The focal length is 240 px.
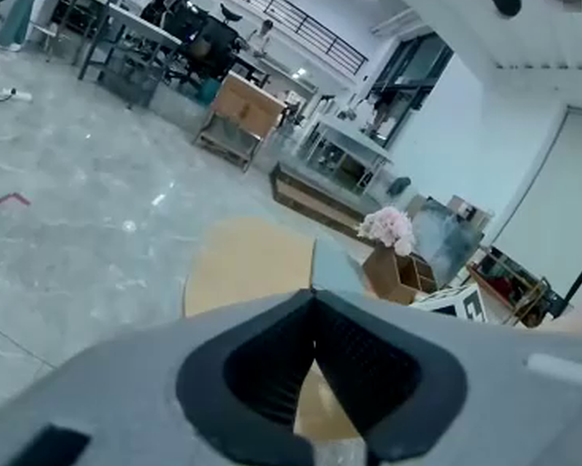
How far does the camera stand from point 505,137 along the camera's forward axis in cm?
200.6

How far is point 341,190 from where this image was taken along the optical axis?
2.897m

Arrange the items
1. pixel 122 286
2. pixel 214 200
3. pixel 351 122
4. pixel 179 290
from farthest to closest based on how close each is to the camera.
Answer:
pixel 351 122
pixel 214 200
pixel 179 290
pixel 122 286

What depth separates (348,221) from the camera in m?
2.463

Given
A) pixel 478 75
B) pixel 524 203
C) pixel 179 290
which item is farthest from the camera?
pixel 478 75

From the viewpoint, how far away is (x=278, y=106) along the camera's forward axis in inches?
76.81

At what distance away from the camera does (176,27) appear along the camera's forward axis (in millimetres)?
2216

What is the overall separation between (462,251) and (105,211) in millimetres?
2709

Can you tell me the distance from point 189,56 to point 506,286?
4311 millimetres

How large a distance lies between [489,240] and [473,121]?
65.55 inches

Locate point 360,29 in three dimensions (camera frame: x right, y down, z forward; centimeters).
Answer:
(151.6, -445.0, 390.2)

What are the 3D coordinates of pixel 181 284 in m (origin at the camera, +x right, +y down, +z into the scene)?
(-0.409, 0.205, 0.893)

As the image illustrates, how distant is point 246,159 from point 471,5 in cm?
303.1

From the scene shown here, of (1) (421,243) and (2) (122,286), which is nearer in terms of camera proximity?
(2) (122,286)

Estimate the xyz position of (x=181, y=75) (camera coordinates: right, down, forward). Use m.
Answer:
(-1.389, -1.833, 2.370)

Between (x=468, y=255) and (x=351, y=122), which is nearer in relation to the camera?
(x=468, y=255)

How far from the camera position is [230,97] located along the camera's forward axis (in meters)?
1.842

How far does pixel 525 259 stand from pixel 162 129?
3710 mm

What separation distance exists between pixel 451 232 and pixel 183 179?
2230 mm

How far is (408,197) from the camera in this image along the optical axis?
3.124m

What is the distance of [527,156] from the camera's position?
1747 mm

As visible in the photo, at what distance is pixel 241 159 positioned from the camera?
2473mm

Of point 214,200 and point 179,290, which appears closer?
point 179,290
